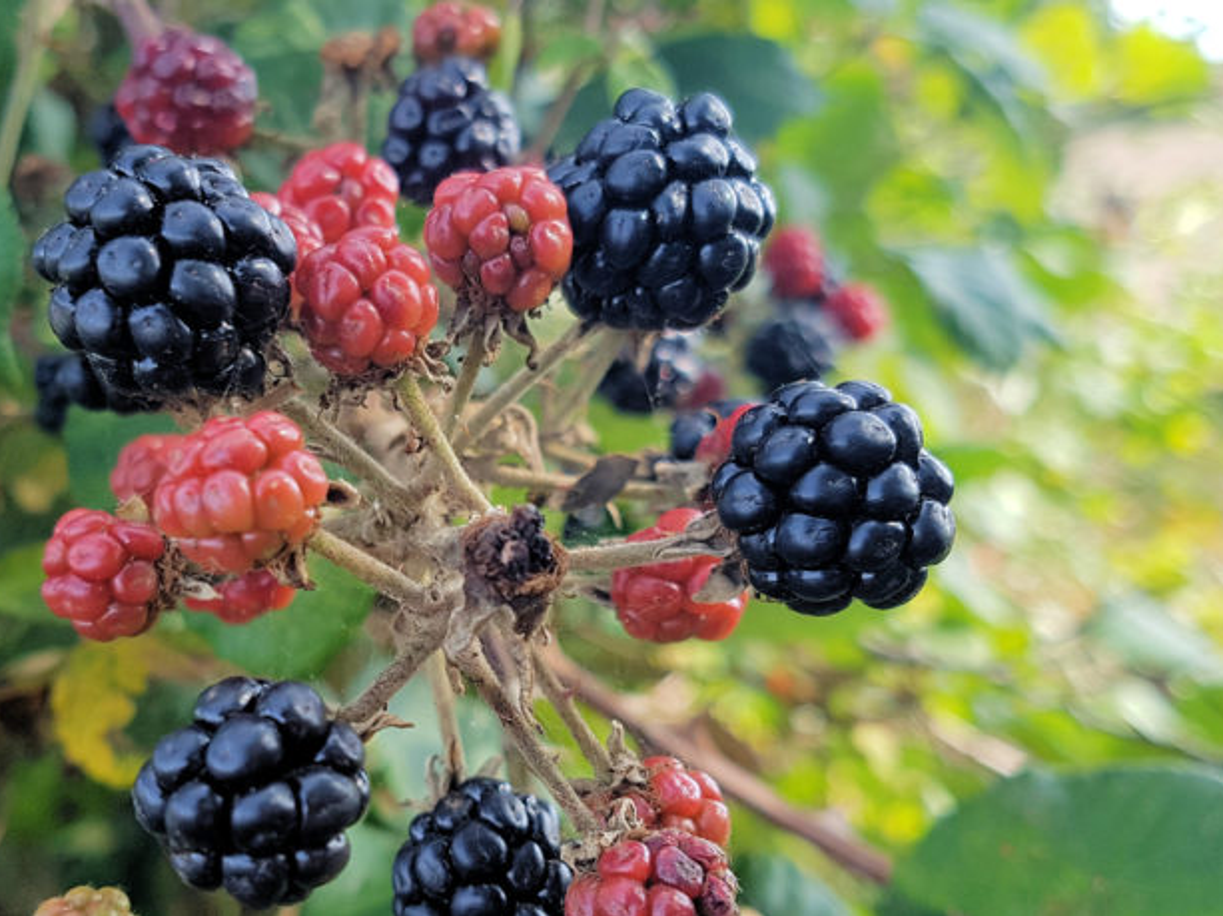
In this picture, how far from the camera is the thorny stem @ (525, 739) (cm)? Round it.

Its depth is about 12 cm.

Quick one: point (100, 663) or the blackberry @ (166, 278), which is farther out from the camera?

Looks like point (100, 663).

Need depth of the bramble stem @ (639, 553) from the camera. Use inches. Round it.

Somewhere near 5 in.

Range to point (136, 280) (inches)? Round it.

Maybe 4 in.

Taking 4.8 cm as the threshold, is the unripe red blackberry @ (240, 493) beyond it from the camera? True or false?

True

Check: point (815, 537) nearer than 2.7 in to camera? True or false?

False

